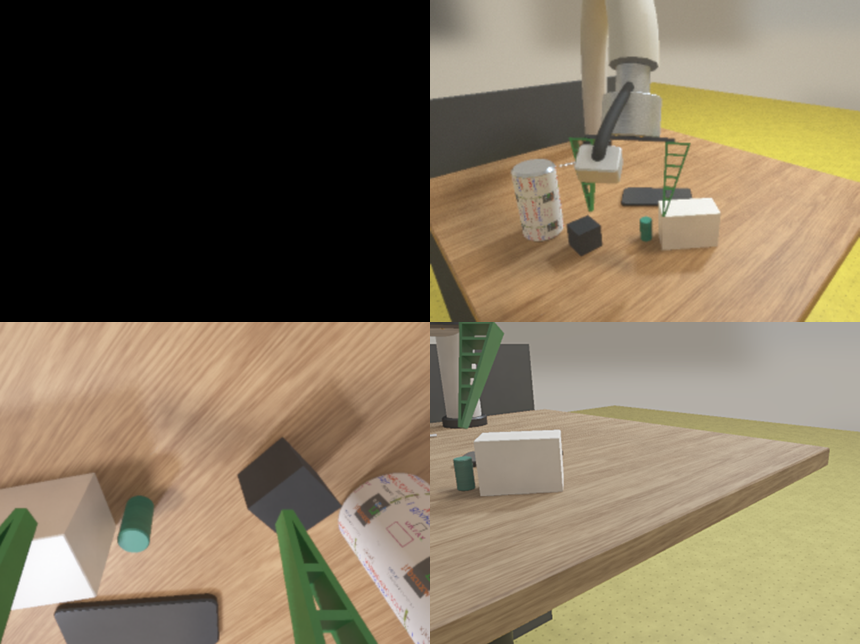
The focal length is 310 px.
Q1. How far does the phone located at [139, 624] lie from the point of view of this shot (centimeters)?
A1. Around 27.4 cm.

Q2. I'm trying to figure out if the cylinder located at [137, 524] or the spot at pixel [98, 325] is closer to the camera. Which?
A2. The spot at pixel [98, 325].

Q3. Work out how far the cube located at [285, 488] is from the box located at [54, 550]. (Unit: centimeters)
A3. Around 12.5 cm.

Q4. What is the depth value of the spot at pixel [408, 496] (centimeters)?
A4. Around 19.5 cm.

